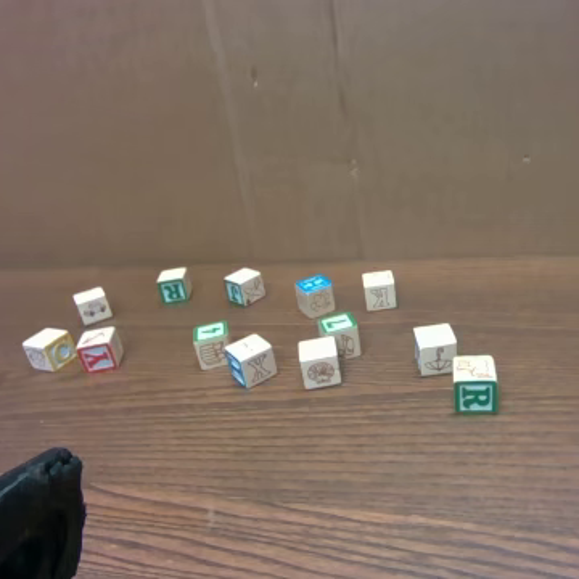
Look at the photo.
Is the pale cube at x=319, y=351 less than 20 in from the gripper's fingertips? yes
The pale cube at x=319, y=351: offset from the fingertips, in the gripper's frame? 1.2 in to the left, 5.8 in down, 11.2 in forward
